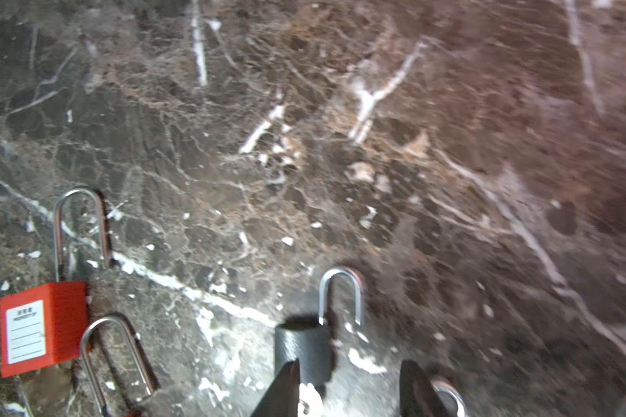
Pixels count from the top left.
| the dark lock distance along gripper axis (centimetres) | 3.9 |
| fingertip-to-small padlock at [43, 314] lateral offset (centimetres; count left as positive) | 18.1 |
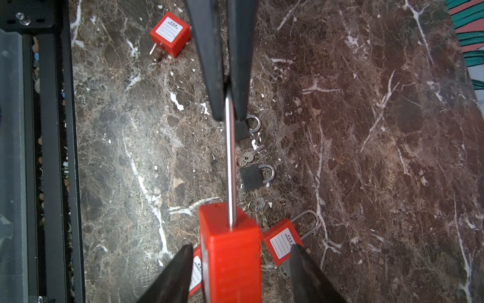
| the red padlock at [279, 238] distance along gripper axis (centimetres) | 9.9 |
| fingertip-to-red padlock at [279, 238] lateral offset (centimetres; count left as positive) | -5.6 |
